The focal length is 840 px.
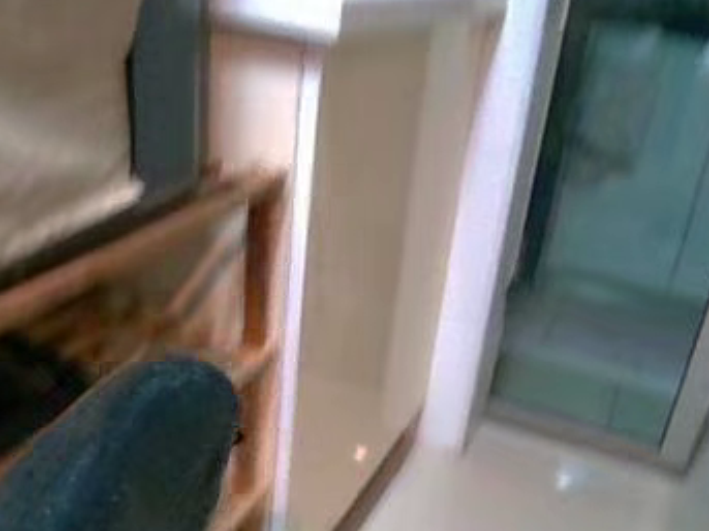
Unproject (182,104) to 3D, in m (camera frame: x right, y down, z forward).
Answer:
(-0.128, -0.121, 0.658)

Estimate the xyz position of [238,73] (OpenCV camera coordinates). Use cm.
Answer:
(-10.5, -17.4, 79.2)

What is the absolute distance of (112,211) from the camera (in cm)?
59.0

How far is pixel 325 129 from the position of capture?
0.800 m

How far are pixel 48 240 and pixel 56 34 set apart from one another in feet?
0.403

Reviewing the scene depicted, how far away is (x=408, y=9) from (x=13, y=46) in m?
0.464

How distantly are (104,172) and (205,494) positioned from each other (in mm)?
509

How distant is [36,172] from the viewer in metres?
0.518

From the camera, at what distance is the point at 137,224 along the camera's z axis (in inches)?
25.08

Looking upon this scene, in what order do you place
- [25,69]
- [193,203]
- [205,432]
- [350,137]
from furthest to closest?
1. [350,137]
2. [193,203]
3. [25,69]
4. [205,432]

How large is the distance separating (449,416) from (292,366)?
0.582 meters

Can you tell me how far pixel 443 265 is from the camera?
126.4cm

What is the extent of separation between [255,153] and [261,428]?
0.290m

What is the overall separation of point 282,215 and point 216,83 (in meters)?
0.134

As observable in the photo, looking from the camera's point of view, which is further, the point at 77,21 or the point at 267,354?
the point at 267,354

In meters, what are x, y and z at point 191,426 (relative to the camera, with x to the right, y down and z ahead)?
(-0.018, 0.018, 0.092)

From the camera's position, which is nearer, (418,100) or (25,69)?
(25,69)

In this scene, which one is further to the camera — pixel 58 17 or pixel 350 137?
pixel 350 137

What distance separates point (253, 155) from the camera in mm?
814

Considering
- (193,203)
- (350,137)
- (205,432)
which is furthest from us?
(350,137)

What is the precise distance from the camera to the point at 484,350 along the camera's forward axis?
54.03 inches

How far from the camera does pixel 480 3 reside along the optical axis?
3.433 feet

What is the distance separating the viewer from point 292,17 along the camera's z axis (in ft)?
2.441
